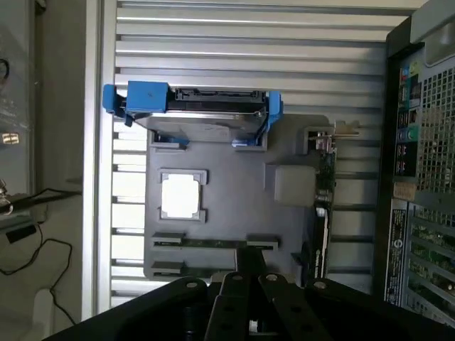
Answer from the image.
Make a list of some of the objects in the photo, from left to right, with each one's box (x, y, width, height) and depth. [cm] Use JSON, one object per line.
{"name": "black cable", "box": [0, 224, 76, 101], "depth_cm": 119.9}
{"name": "black cable", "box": [0, 188, 82, 26], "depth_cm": 46.4}
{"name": "white power strip", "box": [20, 289, 35, 52], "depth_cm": 118.2}
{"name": "gray plastic tray", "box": [144, 114, 184, 166], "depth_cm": 33.6}
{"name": "black cable", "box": [255, 110, 14, 32], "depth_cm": 23.9}
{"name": "gray plastic block", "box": [274, 165, 42, 42], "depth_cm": 20.0}

